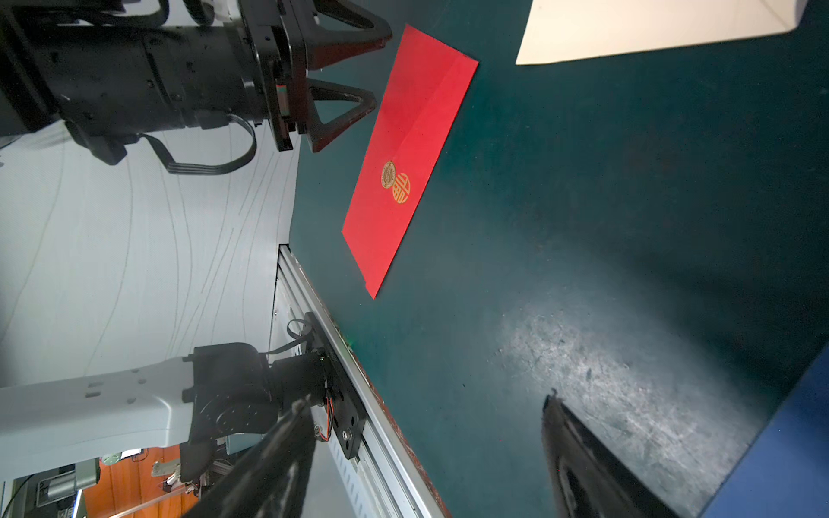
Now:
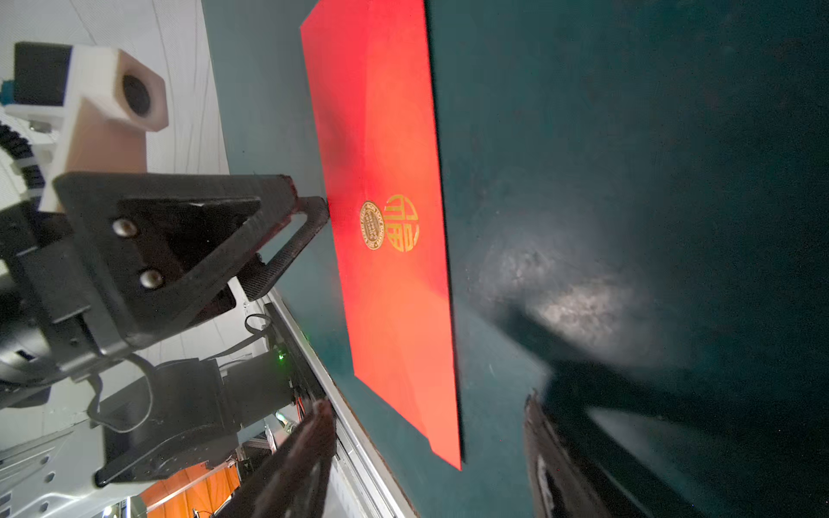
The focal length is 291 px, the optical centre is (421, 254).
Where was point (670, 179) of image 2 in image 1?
[651, 255]
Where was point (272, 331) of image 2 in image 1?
[311, 338]
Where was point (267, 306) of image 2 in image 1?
[308, 314]
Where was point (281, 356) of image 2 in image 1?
[321, 358]
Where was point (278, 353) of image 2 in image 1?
[318, 355]
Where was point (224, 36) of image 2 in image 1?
hidden
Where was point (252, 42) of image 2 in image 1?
hidden
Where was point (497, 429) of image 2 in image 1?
[529, 411]
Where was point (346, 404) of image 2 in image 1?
[381, 404]
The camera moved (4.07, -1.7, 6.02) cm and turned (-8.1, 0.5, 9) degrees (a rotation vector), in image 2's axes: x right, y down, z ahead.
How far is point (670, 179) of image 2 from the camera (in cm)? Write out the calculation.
Match in image 1: (651, 255)
Lens distortion: small
Without the rotation = (651, 255) rotated by (8.1, -0.5, -9) degrees = (645, 177)
Shift in x = 645 − 670 = -25 px
Pixels from centre = 645 − 421 = 224 px
Depth = (focal length × move right − pixels from centre × move ahead) ÷ shift = (291 × 4.07 − 224 × 6.02) ÷ (-25) = (1184.37 − 1348.48) ÷ (-25) = -164.11 ÷ (-25) = 6.6 cm
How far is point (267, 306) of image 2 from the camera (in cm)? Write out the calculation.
Match in image 1: (308, 314)
Lens distortion: small
Without the rotation = (308, 314) rotated by (8.1, -0.5, -9) degrees = (315, 289)
Shift in x = 315 − 267 = 48 px
Pixels from centre = 315 − 421 = -106 px
Depth = (focal length × move right − pixels from centre × move ahead) ÷ shift = (291 × 4.07 − (-106) × 6.02) ÷ 48 = (1184.37 − (-638.12)) ÷ 48 = 1822.49 ÷ 48 = 38.0 cm
